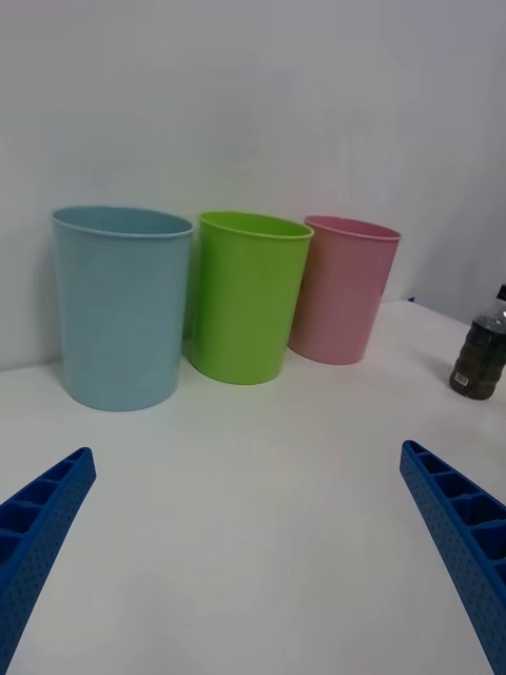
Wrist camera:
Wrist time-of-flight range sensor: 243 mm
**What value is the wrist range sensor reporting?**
The wrist range sensor is reporting 243 mm.

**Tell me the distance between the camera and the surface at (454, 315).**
~121.2 centimetres

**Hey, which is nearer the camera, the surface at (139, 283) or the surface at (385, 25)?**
the surface at (139, 283)

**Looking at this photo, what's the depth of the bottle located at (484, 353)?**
~60.9 centimetres

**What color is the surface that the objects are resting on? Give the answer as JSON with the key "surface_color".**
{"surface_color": "white"}

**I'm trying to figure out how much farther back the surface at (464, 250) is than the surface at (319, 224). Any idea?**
~41.2 centimetres

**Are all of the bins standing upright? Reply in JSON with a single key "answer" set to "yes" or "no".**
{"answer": "yes"}

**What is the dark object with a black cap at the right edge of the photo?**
A bottle of dark liquid

